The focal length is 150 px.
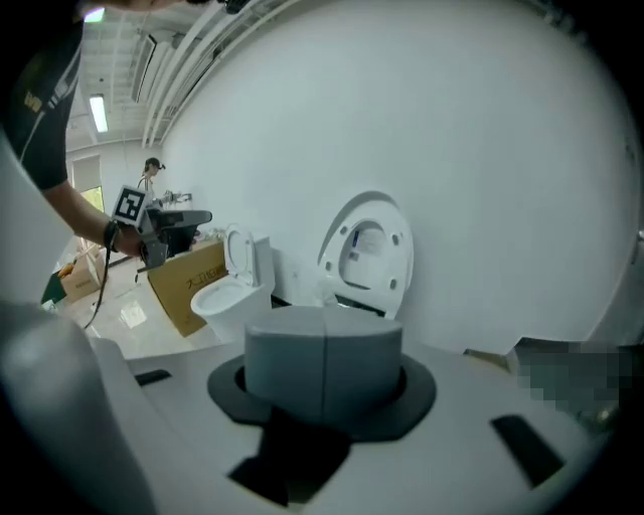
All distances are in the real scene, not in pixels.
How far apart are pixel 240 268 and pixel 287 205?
0.545 metres

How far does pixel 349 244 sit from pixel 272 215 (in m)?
0.622

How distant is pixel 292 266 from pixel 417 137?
1054mm

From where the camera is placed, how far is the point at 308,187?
82.4 cm

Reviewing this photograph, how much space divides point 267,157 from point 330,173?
494 millimetres

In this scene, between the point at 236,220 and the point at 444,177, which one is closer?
the point at 444,177

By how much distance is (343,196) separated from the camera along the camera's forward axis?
750 mm

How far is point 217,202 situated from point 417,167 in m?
1.702

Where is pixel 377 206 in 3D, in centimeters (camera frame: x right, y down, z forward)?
(24.2, -21.7, 62.9)

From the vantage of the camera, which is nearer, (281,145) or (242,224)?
(281,145)

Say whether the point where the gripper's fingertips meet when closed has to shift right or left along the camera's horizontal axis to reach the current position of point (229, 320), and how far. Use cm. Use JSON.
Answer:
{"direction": "left", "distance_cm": 58.4}

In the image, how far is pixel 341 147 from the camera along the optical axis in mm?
661

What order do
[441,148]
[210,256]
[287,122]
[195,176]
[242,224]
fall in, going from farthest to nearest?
[195,176] > [242,224] > [210,256] > [287,122] > [441,148]

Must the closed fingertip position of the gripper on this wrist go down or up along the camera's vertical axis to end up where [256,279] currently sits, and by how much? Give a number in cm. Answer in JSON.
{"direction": "down", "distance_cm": 10.3}

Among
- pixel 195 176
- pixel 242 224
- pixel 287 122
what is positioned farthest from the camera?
pixel 195 176

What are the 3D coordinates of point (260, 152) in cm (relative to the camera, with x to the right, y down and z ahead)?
(-43.6, -72.1, 89.2)

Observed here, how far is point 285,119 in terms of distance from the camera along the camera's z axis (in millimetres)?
728

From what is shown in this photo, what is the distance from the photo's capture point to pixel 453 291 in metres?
0.626

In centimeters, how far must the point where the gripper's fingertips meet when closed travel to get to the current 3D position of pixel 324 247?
62.0

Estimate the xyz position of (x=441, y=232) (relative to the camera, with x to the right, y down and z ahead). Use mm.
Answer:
(537, -104, 583)

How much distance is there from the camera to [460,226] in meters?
0.532

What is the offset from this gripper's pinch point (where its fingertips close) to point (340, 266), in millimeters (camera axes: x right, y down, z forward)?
(89, -5, 590)

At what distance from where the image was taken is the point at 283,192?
0.915 metres

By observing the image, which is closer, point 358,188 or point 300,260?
point 358,188

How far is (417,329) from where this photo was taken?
79.1cm

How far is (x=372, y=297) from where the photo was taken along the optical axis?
1.996ft

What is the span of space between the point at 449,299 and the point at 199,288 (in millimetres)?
1669
